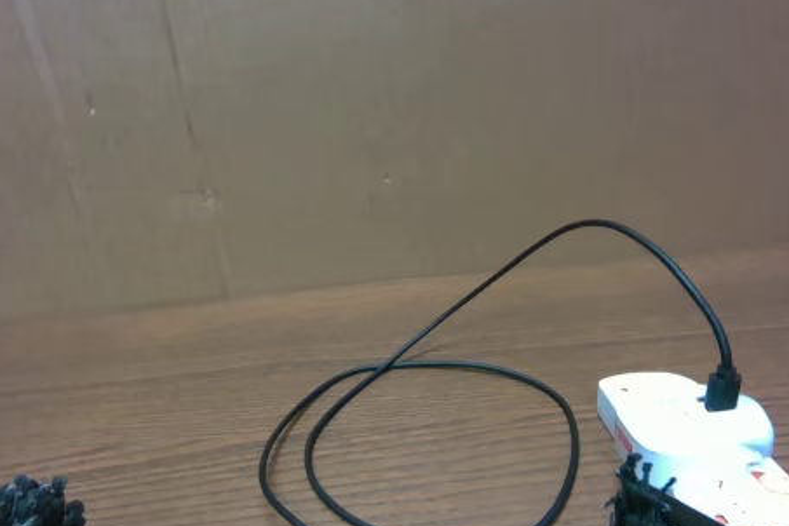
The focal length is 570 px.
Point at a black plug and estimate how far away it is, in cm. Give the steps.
Pixel: (723, 384)
Opposite edges: (719, 410), (727, 367)
Span in pixels = √((727 − 719)² + (410 − 367)²) = 44 px
Real span ≈ 2.3 cm
Depth = focal length × real span ÷ span in pixels = 570 × 2.3 ÷ 44 = 29.8 cm
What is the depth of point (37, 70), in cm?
56.1
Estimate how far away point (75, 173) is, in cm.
60.3
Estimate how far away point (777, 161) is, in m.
0.555
